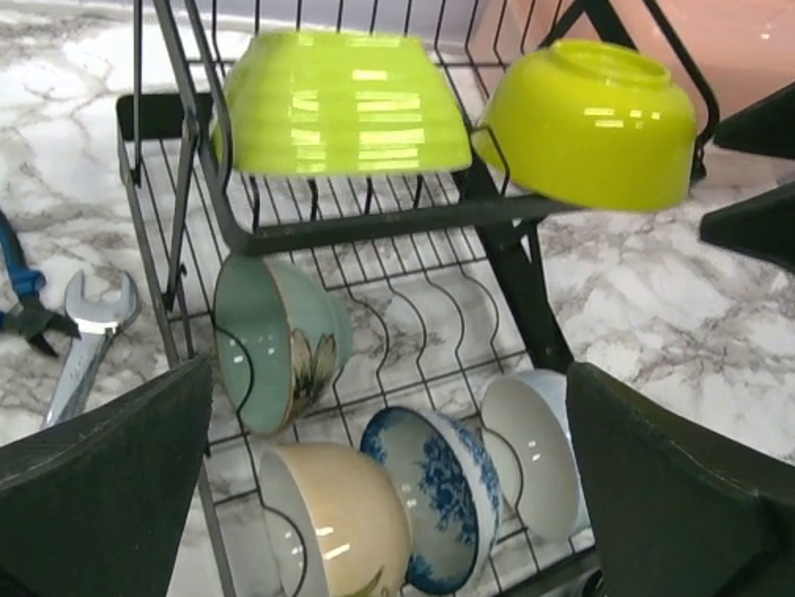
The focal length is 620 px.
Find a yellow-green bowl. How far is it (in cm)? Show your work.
Location: (345, 104)
Opposite edges: (227, 103), (455, 103)
Apparent size = 455 - 227 = 228 px
Real size ≈ 8.6 cm
Distance from the camera = focal length × real size / apparent size = 620 × 8.6 / 228 = 23.4 cm
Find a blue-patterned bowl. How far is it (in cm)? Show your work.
Location: (440, 467)
Opposite edges: (411, 410), (469, 578)
Apparent size = √((469 - 411)² + (578 - 410)²) = 178 px
Real size ≈ 10.5 cm
Distance from the camera = focal length × real size / apparent size = 620 × 10.5 / 178 = 36.6 cm
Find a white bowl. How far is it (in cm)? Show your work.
Location: (528, 438)
Opposite edges: (518, 372), (546, 537)
Apparent size = √((546 - 518)² + (537 - 372)²) = 167 px
Real size ≈ 12.2 cm
Distance from the camera = focal length × real size / apparent size = 620 × 12.2 / 167 = 45.3 cm
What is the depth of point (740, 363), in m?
0.651
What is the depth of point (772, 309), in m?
0.707
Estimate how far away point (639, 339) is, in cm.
61.0
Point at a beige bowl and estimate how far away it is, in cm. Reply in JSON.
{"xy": [339, 526], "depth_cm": 31.1}
